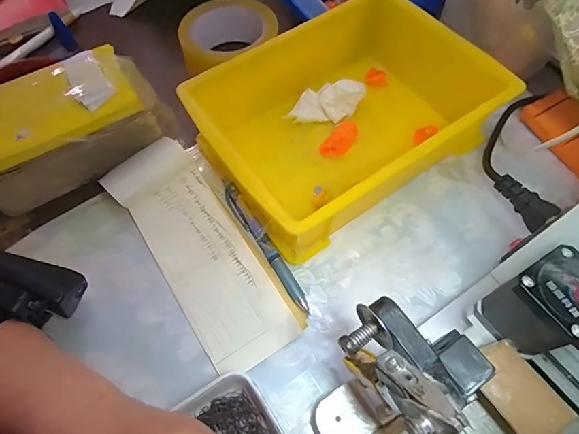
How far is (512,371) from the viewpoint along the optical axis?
24.4cm

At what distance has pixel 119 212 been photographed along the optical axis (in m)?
0.36

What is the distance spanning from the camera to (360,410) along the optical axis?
26.9cm

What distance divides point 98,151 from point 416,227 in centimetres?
29.3

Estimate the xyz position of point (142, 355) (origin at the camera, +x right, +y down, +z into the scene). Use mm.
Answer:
(-114, 107, 299)

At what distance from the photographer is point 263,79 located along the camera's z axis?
377mm

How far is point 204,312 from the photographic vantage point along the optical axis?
0.31m

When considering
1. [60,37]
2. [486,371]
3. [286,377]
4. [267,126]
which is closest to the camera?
[486,371]

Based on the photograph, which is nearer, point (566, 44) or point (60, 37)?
point (566, 44)

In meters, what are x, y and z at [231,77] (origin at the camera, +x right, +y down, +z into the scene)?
(-0.053, -0.126, 0.353)

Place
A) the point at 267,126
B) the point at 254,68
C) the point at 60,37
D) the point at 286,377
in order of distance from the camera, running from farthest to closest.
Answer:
the point at 60,37 > the point at 267,126 > the point at 254,68 > the point at 286,377

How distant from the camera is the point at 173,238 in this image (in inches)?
13.56

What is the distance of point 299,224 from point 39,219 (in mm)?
255

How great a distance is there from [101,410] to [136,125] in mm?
232

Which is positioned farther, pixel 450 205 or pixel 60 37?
pixel 60 37

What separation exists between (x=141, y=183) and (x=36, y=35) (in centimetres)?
32.5

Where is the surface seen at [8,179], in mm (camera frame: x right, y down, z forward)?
(-236, -31, 316)

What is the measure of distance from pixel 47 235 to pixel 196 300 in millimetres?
159

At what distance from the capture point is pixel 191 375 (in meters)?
0.29

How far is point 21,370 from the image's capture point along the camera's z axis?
0.23 m

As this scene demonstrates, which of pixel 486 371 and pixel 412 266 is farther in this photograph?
pixel 412 266

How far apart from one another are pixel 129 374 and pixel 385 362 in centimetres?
20.4

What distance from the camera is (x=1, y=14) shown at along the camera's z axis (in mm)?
511
